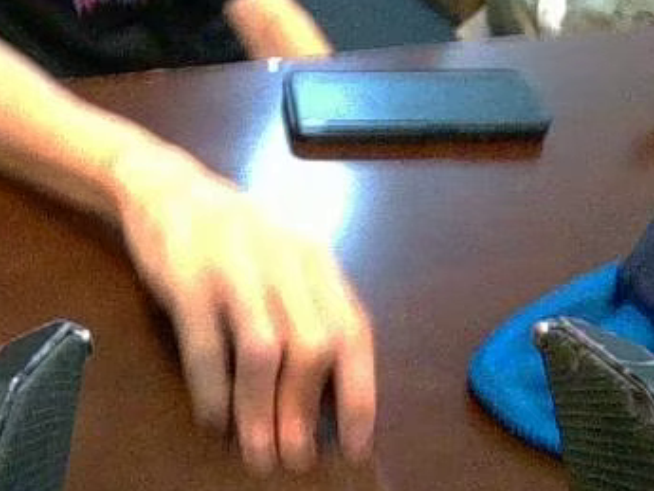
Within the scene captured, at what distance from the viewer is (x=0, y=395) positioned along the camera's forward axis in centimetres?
8.2

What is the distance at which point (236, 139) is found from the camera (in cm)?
50.4

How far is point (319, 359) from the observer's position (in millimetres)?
289

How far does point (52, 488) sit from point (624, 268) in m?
0.307

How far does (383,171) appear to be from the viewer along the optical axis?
0.485 m

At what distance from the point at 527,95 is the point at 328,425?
31.5 centimetres

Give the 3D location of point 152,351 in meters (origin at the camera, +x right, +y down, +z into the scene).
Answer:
(-0.081, 0.049, 0.349)

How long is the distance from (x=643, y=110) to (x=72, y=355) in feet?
1.773

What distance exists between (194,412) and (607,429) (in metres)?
0.250

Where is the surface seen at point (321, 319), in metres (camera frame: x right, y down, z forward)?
(-0.003, 0.029, 0.299)

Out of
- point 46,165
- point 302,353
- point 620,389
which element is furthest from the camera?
point 46,165

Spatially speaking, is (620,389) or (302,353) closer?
(620,389)

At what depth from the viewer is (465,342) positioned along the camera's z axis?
366 mm

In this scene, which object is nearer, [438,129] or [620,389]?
[620,389]

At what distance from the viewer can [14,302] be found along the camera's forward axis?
36.9 cm

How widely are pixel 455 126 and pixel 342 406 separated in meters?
0.268

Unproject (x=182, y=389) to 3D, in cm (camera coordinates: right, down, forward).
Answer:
(-6.4, 6.3, 33.2)

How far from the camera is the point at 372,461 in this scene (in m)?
0.309

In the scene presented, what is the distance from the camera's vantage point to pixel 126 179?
1.185 feet

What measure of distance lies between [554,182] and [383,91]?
0.136 meters

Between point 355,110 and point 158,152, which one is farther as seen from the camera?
point 355,110

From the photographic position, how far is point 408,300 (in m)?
0.388

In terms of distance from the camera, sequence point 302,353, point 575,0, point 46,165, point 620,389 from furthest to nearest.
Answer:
point 575,0 → point 46,165 → point 302,353 → point 620,389
